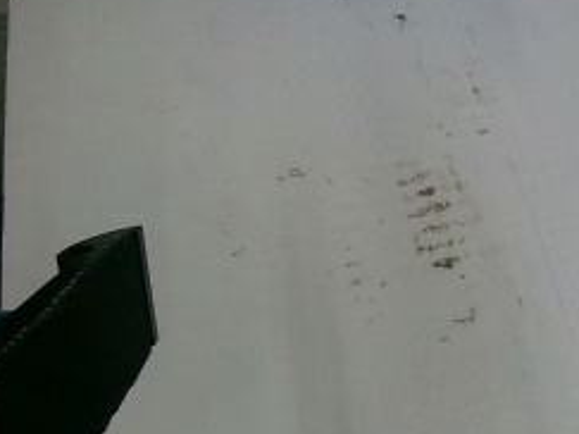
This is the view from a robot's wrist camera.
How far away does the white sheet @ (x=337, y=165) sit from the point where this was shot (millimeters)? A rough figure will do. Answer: 316
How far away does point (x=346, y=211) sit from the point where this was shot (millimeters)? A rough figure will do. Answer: 305
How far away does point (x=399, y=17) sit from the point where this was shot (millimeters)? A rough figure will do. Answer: 359
